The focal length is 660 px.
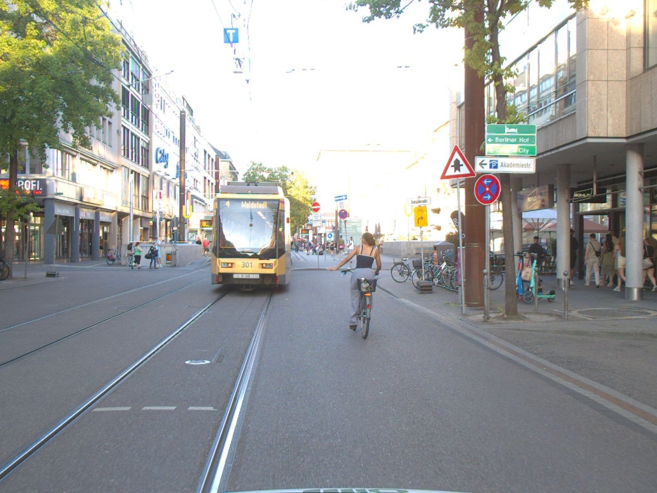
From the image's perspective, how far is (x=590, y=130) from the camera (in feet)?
54.3

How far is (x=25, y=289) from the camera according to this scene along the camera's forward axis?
2059cm

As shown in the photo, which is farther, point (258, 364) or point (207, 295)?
point (207, 295)

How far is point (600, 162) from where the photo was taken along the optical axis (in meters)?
20.8

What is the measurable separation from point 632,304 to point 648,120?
13.7ft

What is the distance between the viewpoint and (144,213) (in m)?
65.5

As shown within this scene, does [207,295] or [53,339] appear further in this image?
[207,295]

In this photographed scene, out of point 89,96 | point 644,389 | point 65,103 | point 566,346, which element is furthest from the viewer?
point 89,96

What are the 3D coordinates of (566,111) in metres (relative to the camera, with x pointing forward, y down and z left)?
(21.18, -4.09, -7.59)

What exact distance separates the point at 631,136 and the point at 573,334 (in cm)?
705

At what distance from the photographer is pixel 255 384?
7.35m

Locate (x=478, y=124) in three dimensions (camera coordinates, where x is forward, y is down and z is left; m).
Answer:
(16.60, -2.90, -3.76)

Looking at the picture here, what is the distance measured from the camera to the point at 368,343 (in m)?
10.5

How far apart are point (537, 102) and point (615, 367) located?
13.3 m

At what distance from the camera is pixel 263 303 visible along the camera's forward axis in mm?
17439

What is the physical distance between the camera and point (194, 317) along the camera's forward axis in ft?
46.3

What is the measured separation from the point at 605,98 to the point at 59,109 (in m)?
16.7

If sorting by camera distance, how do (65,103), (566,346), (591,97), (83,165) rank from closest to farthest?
(566,346), (591,97), (65,103), (83,165)

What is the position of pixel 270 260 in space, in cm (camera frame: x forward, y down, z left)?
(1960, 40, 172)

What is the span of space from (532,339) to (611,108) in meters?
8.08

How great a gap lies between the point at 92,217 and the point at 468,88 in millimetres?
39882

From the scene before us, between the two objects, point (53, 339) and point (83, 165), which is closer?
point (53, 339)

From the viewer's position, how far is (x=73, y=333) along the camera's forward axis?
11.5 metres
